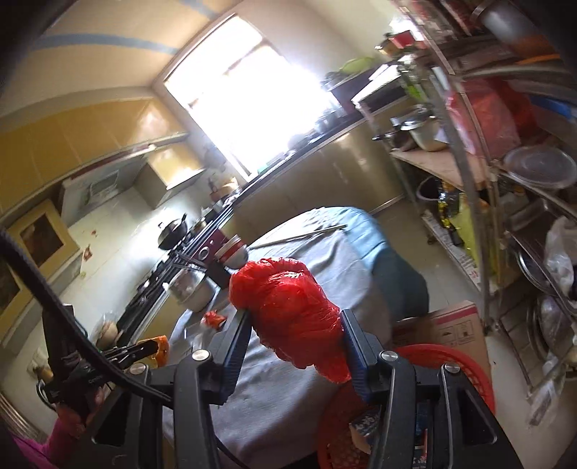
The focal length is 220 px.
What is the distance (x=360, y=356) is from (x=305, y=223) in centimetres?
71.5

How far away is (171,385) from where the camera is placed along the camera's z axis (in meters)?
0.061

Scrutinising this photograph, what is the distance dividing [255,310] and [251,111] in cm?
235.3

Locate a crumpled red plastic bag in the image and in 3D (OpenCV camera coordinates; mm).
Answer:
[288, 306], at (-2, 25, 103)

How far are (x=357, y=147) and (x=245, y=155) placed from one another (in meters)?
1.279

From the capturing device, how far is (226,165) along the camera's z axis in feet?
7.128

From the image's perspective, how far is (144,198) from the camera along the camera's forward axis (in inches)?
65.44

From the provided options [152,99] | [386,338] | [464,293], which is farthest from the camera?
[152,99]

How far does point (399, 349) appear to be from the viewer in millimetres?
275

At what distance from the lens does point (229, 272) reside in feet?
2.722

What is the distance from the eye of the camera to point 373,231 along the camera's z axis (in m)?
0.463

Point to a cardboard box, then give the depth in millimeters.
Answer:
(454, 328), 342 millimeters

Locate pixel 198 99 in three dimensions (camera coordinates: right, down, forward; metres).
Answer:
(-1.017, -1.689, 1.828)

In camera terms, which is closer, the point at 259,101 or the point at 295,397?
the point at 295,397

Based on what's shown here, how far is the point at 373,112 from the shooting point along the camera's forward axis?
4.141 feet

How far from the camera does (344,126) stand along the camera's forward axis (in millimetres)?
1386

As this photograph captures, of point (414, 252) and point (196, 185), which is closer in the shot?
point (414, 252)

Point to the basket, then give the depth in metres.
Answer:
[465, 364], 0.190 metres

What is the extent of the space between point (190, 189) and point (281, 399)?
98.64 inches

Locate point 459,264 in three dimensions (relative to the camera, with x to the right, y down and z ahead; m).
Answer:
(0.635, 0.041, 0.664)
